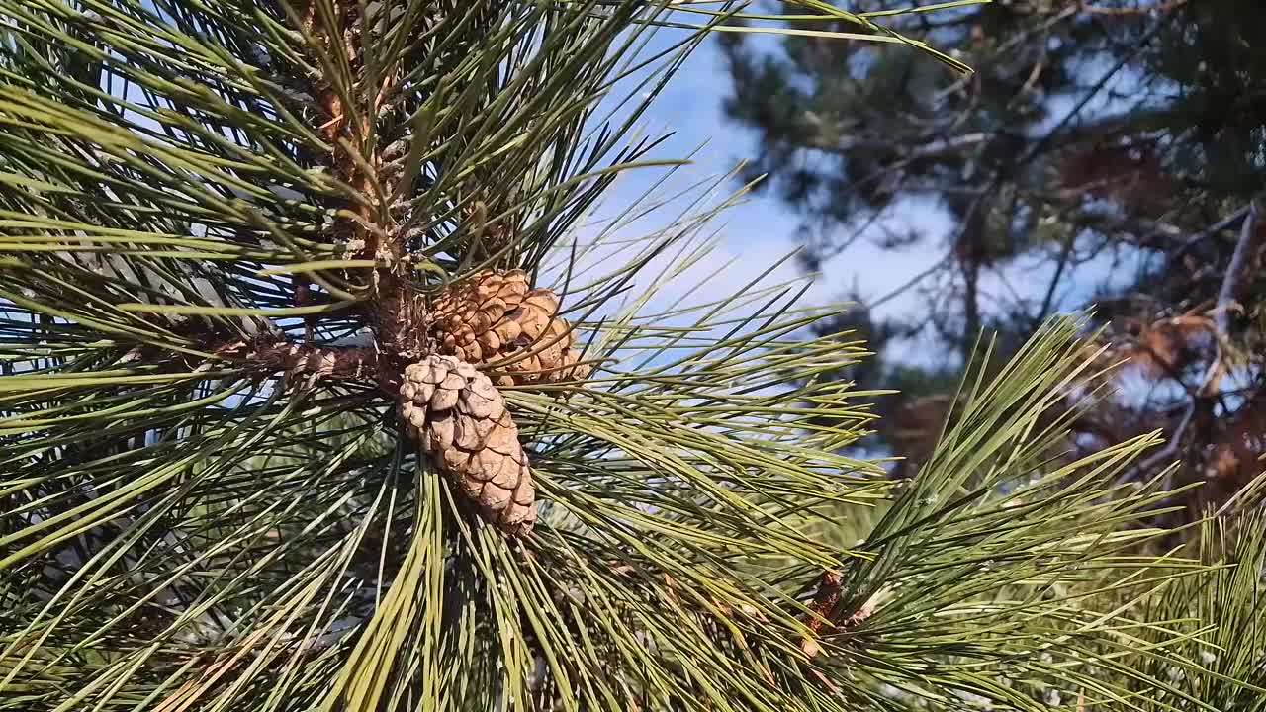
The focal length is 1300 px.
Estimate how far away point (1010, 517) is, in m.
0.438
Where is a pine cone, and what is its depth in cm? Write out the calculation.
Location: (470, 438)
Edges: (420, 363), (530, 530)
Size in the image = √((530 - 420)² + (530 - 363)²) = 200 px
Physical size ≈ 6.0 cm
Depth = focal length × physical size / size in the image = 1300 × 6.0 / 200 = 39.0 cm
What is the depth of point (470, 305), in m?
0.412
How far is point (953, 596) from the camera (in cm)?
43.7
